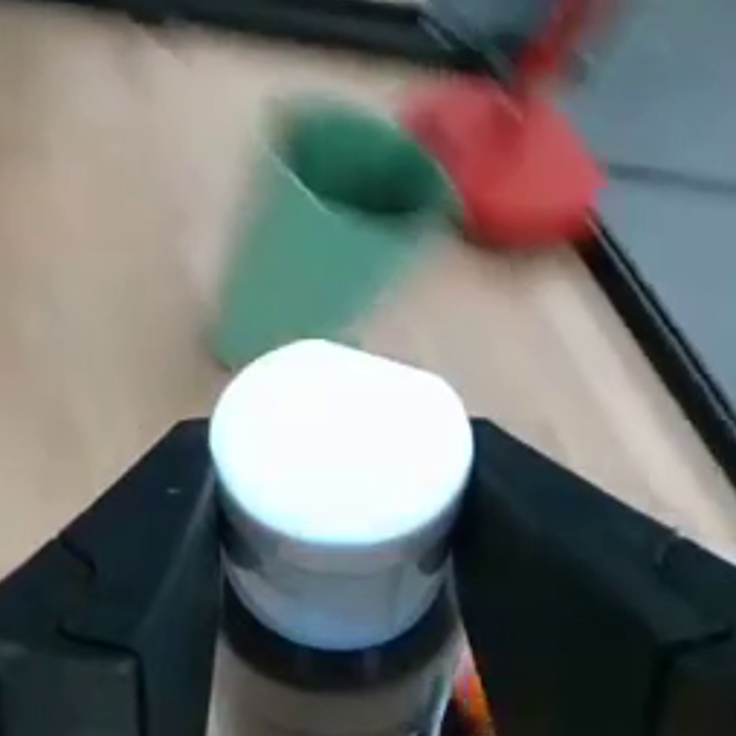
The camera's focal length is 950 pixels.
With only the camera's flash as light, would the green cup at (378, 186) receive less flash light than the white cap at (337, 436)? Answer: Yes.
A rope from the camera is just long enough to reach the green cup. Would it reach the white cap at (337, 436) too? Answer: Yes.
